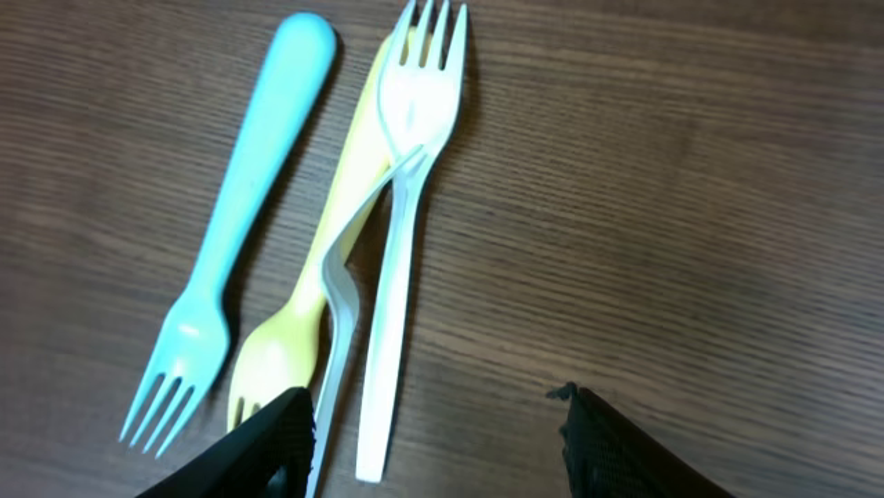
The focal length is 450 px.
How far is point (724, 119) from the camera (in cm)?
14.9
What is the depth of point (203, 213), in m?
0.163
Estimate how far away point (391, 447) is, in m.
0.158
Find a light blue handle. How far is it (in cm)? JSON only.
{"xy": [305, 43], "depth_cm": 15.1}
